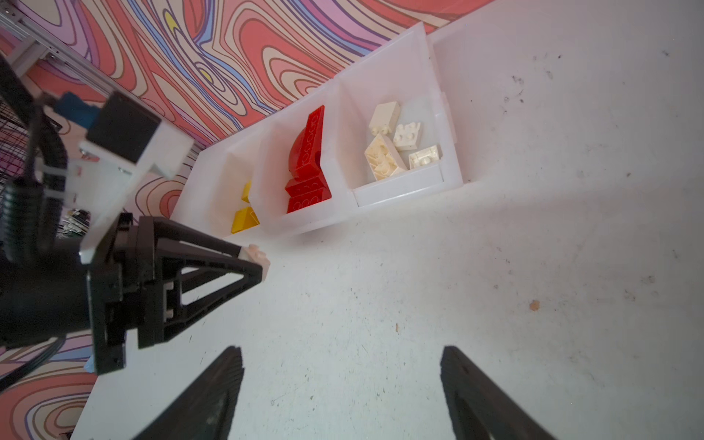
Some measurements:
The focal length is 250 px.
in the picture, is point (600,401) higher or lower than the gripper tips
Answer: In the picture, point (600,401) appears lower than the gripper tips.
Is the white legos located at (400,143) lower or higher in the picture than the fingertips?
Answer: In the picture, the white legos located at (400,143) appears higher than the fingertips.
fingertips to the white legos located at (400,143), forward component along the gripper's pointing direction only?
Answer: Something like 10.0 in.
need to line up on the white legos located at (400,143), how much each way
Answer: It needs 3.2 in right and 1.1 in up.
